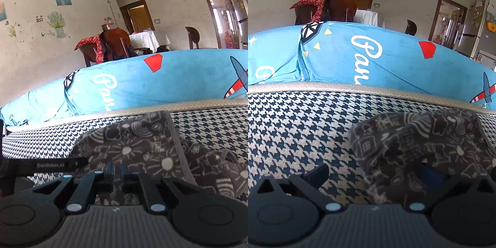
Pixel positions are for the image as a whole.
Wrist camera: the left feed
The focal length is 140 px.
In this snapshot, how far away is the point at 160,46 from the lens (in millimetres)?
2010

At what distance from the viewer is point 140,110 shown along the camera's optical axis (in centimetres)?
43.8

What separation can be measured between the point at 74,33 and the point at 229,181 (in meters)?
2.295

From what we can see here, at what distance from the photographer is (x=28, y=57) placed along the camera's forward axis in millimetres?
1230

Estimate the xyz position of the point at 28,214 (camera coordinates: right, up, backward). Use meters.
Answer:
(-0.040, -0.037, -0.040)

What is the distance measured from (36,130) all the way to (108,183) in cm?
62.2

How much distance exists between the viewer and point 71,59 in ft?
5.732

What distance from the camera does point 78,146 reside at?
26.2cm

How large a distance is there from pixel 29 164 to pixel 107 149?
5.25 inches

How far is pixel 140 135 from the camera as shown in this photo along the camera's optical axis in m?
0.255

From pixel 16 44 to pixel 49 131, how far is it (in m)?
1.403

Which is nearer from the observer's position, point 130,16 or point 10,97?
point 10,97

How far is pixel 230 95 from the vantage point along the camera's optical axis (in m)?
0.350

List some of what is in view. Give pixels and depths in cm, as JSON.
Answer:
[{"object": "crumpled grey printed garment", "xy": [133, 144], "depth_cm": 24.1}]

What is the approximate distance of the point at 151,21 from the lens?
321.9 cm

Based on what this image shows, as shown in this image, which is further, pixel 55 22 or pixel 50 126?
pixel 55 22

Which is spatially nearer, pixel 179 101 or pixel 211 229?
pixel 211 229

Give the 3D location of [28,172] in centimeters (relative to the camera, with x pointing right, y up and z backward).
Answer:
(-11.6, -5.8, -13.7)
